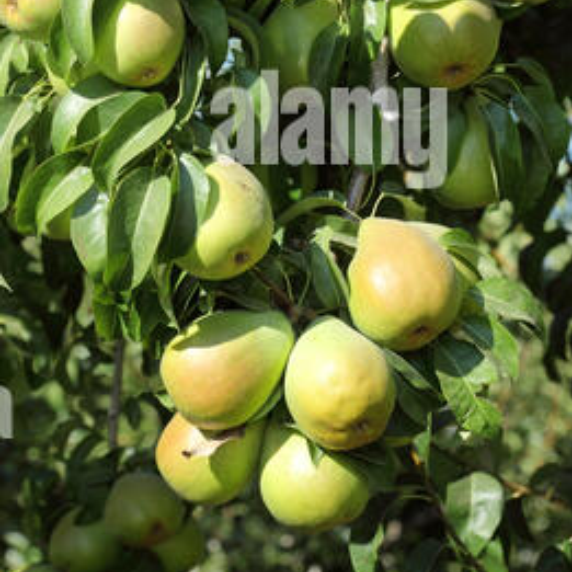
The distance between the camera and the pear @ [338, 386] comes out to 43.8 inches.
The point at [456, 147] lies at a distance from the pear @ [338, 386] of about 9.6 inches.
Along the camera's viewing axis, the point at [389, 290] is 44.8 inches out.
